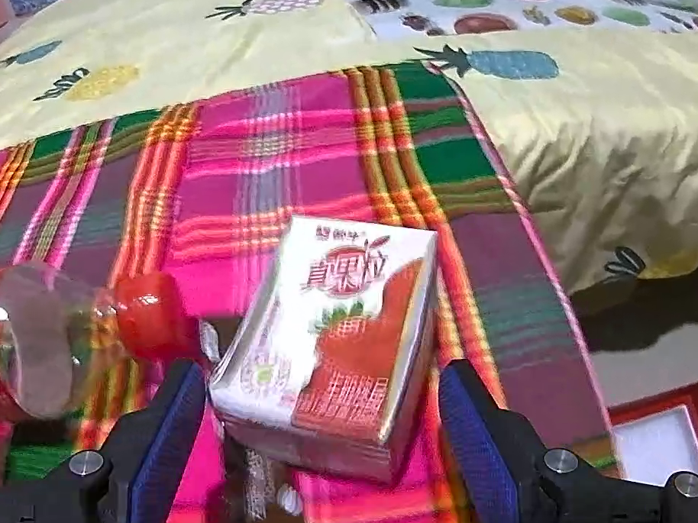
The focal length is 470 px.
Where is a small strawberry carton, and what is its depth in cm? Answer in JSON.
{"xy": [318, 382], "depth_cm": 12.0}
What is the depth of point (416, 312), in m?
0.131
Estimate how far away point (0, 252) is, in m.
0.236
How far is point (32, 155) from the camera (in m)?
0.301
